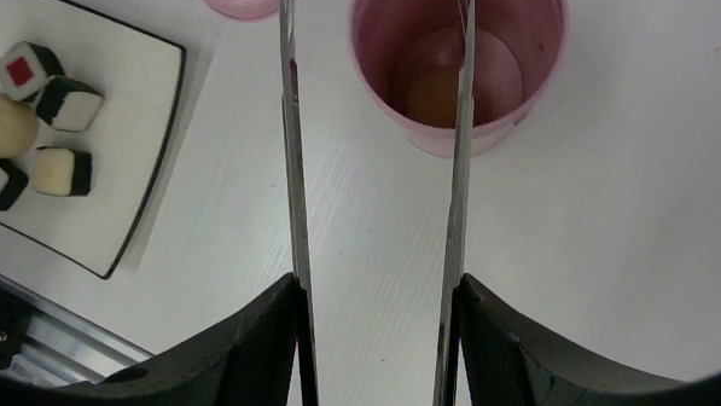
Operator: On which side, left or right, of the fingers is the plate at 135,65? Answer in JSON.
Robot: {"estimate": "left"}
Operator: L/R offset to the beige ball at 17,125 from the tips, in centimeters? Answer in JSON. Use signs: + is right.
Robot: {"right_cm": -31.8}
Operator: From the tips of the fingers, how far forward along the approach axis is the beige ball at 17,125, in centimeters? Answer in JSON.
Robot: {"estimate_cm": 25.1}
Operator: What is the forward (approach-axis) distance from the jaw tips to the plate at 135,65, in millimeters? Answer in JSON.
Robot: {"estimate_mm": 287}
